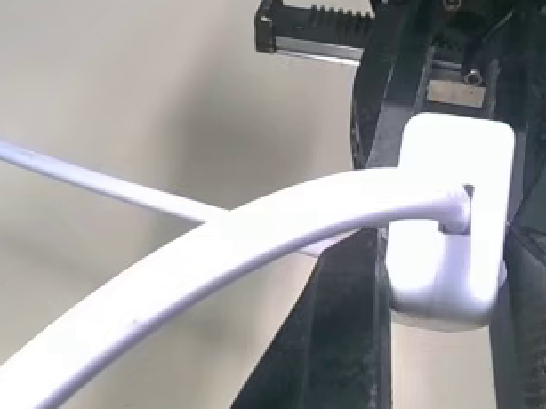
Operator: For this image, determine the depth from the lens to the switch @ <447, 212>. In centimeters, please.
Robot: 8.2cm
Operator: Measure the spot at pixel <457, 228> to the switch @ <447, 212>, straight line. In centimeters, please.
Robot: 0.7cm
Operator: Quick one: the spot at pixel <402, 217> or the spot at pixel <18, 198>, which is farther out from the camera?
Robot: the spot at pixel <18, 198>
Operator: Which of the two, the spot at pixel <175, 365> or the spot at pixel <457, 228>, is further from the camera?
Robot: the spot at pixel <175, 365>
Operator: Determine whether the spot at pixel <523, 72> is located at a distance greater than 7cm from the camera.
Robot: yep
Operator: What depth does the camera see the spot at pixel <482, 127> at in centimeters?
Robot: 9.6cm
